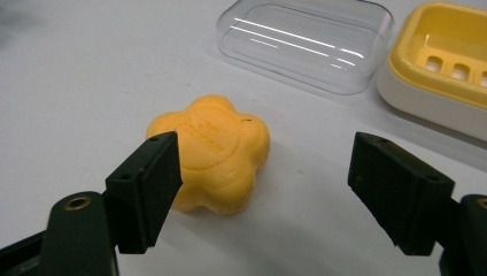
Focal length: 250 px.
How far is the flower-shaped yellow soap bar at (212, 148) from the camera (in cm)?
13.1
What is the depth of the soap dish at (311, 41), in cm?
21.3
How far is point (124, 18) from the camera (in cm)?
25.2
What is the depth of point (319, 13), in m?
0.243
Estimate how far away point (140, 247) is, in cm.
6.7
